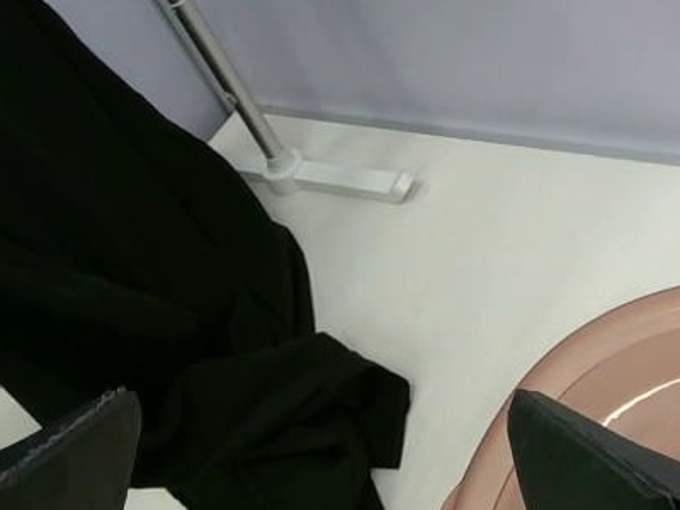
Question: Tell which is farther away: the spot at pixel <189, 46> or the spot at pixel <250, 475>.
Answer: The spot at pixel <189, 46>.

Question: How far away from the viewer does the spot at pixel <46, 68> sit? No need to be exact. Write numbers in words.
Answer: Five hundred ninety-two millimetres.

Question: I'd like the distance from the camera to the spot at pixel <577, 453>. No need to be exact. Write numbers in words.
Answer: One hundred seven millimetres.

